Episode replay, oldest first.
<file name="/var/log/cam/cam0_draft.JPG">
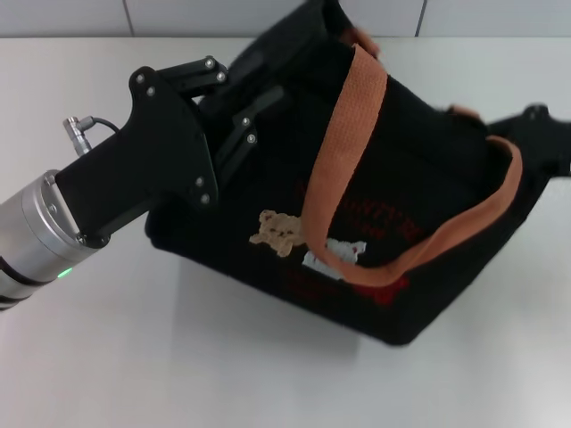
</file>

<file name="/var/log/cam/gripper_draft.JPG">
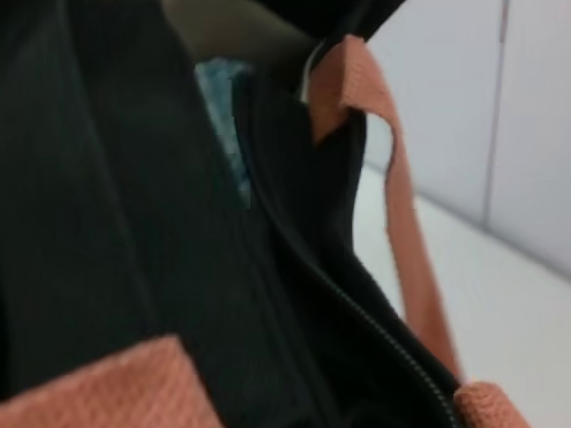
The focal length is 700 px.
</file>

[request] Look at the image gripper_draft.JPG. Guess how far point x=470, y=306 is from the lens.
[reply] 21.5 inches
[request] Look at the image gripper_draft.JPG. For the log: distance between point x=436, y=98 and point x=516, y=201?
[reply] 5.2 inches
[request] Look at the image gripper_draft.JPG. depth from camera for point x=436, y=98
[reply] 26.6 inches
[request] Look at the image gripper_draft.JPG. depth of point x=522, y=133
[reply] 23.0 inches
